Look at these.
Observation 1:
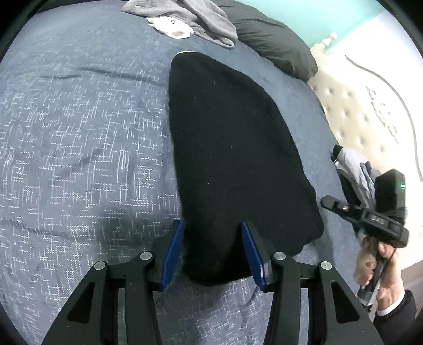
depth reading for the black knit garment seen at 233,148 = 0.159 meters
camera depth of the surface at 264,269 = 0.066 meters
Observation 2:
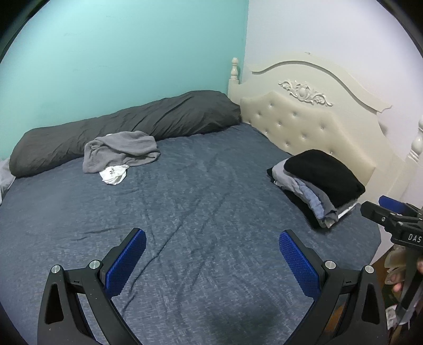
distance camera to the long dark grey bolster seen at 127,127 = 0.861 meters
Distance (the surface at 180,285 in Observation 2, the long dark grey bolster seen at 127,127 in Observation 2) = 0.894 meters
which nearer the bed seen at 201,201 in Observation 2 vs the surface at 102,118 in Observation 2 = The bed seen at 201,201 in Observation 2
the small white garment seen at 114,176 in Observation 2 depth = 0.650 meters
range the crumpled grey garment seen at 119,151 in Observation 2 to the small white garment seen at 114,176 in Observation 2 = 0.159 meters
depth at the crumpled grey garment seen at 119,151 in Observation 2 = 0.734 meters
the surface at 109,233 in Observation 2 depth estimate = 0.445 meters
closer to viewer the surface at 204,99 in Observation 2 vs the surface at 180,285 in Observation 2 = The surface at 180,285 in Observation 2
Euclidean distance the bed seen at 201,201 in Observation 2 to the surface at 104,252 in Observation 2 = 0.392 meters
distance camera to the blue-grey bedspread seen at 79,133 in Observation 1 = 0.112 meters
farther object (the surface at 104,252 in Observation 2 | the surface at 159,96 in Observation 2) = The surface at 159,96 in Observation 2
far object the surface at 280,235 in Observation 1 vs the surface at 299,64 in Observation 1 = The surface at 299,64 in Observation 1
